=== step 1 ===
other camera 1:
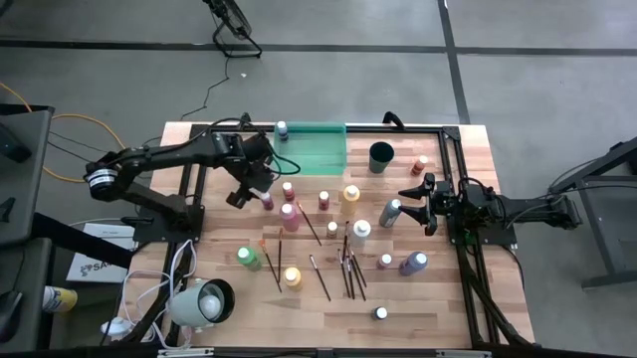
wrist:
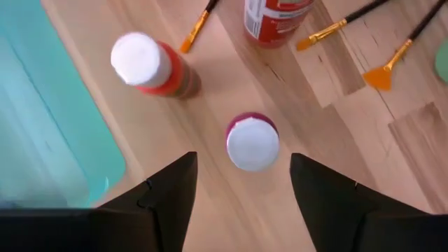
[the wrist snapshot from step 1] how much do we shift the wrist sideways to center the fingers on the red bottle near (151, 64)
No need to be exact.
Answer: Left by 5 cm.
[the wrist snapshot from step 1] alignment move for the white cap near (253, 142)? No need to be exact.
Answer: Right by 0 cm / up by 1 cm.
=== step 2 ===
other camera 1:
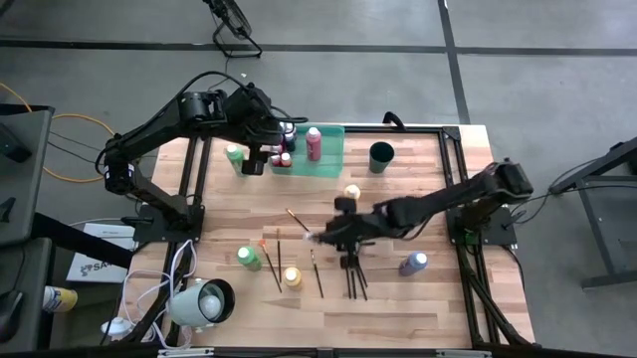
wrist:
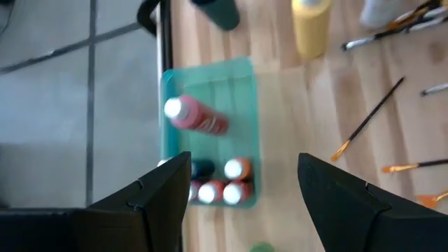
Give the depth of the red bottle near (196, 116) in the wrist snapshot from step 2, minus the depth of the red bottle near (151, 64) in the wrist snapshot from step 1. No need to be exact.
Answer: 21 cm.
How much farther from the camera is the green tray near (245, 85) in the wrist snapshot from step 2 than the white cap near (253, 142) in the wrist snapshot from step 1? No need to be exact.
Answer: 34 cm.
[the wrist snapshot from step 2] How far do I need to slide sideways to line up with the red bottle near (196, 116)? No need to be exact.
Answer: Left by 5 cm.
